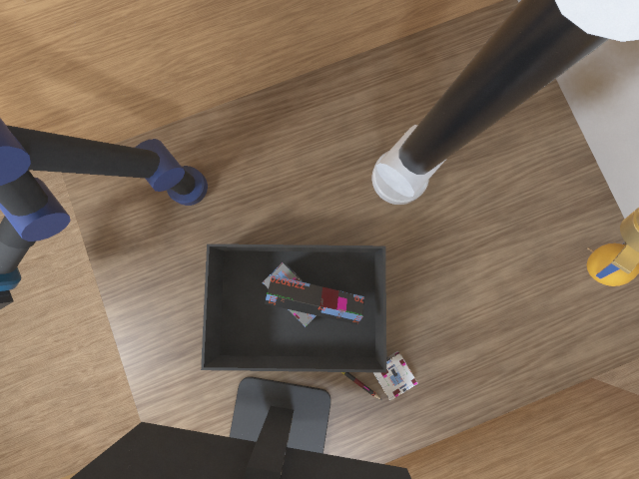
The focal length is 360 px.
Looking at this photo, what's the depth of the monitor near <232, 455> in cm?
63.6
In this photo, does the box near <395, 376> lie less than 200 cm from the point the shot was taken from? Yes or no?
Yes
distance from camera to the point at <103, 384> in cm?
161.7
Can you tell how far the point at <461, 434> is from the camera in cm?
124.0
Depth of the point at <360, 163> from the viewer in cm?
90.1
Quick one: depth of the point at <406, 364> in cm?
82.0
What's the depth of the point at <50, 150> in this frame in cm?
48.3
